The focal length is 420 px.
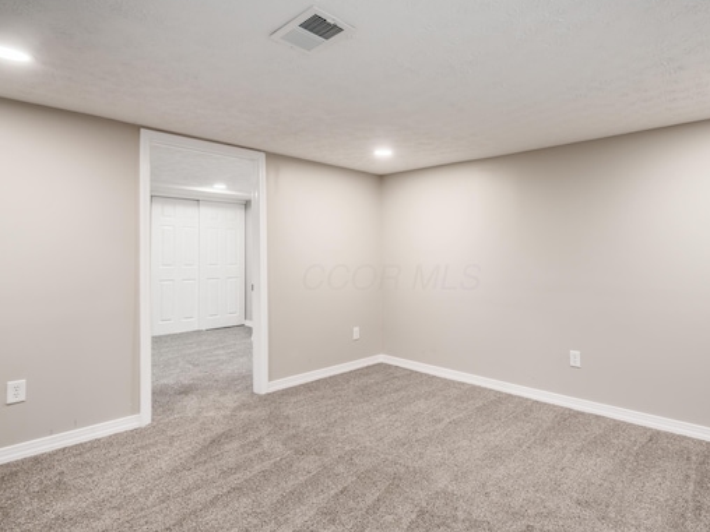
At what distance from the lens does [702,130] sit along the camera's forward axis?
2699mm

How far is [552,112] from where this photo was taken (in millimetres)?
2626

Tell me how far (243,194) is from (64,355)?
4.45 m

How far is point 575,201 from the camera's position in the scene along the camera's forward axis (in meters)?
3.34

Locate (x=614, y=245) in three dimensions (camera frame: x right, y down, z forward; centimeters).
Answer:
(205, -17, 312)

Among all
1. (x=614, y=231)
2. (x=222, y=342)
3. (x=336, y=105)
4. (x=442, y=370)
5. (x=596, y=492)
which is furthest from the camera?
(x=222, y=342)

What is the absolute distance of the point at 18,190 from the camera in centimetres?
281

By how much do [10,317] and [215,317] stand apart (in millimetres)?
4528

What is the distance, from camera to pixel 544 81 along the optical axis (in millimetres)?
2175

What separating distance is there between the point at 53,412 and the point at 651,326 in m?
4.24

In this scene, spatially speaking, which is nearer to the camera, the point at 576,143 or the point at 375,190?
the point at 576,143

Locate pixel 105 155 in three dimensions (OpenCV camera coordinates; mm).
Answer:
(-1736, -772, 3113)

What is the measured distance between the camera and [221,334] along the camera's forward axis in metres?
6.77

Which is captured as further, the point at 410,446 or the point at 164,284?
the point at 164,284

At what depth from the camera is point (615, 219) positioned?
3.11 metres

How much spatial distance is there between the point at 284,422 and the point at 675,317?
9.85 ft

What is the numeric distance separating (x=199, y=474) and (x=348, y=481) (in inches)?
34.6

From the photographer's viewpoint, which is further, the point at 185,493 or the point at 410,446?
the point at 410,446

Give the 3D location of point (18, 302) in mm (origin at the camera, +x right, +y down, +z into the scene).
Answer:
(-2092, 232, 2803)

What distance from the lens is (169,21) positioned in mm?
1760

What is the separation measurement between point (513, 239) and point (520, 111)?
1.42 m

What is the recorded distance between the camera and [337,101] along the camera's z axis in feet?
8.42

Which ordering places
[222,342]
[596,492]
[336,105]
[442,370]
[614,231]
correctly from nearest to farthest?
[596,492]
[336,105]
[614,231]
[442,370]
[222,342]
